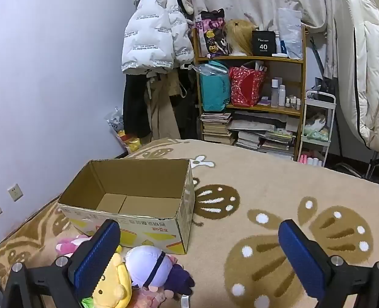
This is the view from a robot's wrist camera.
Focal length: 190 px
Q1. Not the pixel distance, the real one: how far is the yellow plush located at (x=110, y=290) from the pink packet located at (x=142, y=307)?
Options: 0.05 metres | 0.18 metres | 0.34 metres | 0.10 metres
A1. 0.05 metres

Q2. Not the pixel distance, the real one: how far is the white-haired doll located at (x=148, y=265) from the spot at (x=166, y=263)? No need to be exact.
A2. 0.03 metres

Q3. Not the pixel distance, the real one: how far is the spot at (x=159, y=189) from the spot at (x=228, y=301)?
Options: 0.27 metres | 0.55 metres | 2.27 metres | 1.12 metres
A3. 0.27 metres

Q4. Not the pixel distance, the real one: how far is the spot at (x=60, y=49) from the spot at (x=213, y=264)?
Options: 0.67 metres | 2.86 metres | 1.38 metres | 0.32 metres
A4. 1.38 metres

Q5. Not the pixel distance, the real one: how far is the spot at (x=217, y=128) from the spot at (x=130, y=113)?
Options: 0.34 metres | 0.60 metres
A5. 0.60 metres

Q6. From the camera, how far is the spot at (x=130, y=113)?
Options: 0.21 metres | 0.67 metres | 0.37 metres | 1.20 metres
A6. 1.20 metres

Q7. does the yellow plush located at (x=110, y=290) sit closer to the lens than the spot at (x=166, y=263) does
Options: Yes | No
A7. Yes

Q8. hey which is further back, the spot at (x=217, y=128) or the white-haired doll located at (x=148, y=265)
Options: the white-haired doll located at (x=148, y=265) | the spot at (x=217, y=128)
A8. the spot at (x=217, y=128)

